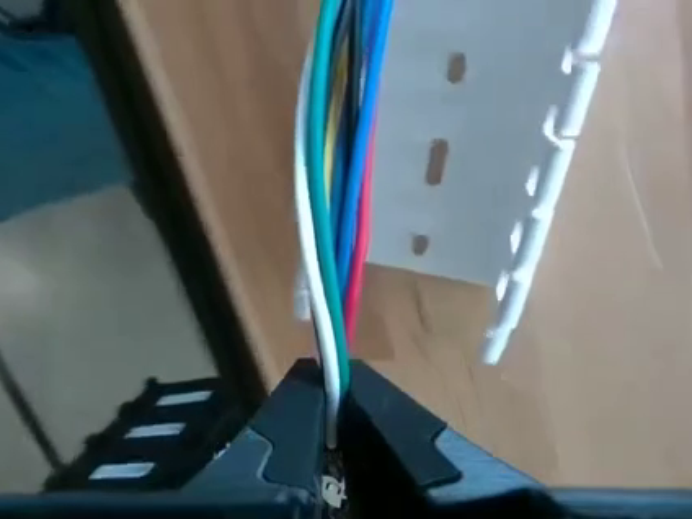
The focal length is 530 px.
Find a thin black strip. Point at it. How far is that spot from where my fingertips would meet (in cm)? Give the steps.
Where the fingertips would meet: pixel (335, 385), depth ≈ 10.9 cm
Thin black strip: pixel (105, 35), depth ≈ 16.3 cm
Forward = object depth − fingertip depth = 16.3 − 10.9 = 5.4 cm
Right of the fingertips ≈ -6.6 cm
Down from the fingertips ≈ -9.9 cm
Straight-line distance = √(forward² + right² + down²) = √(5.4² + (-6.6)² + (-9.9)²) = 13.1 cm
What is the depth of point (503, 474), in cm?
6.1
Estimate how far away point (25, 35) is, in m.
0.476
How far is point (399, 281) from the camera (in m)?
0.171
